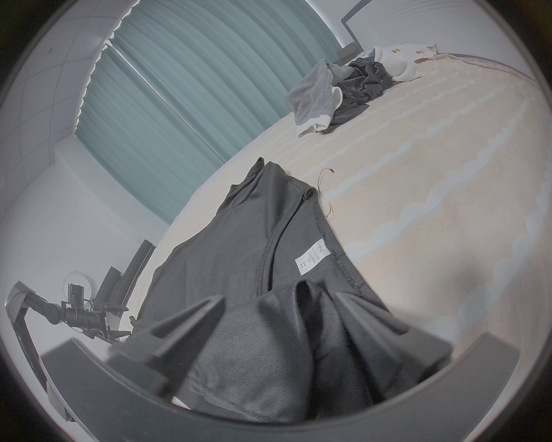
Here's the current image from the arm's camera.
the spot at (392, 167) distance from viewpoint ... 126mm
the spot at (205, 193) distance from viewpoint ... 789mm
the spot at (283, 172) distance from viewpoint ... 241mm
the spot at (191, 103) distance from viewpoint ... 1124mm
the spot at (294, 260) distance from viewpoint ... 137mm
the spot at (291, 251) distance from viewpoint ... 147mm
